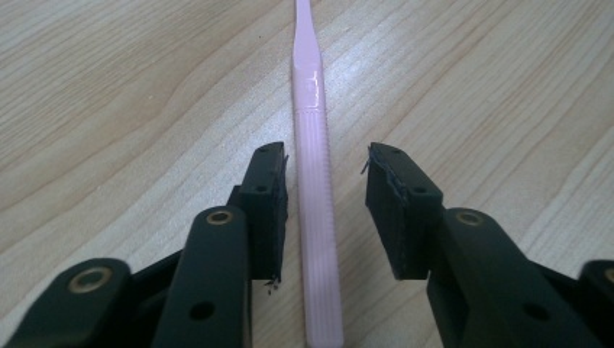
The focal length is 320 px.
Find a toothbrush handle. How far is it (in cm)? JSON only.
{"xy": [316, 218], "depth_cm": 12.1}
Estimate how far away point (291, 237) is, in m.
0.119
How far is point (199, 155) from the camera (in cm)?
12.3
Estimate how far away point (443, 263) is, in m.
0.071
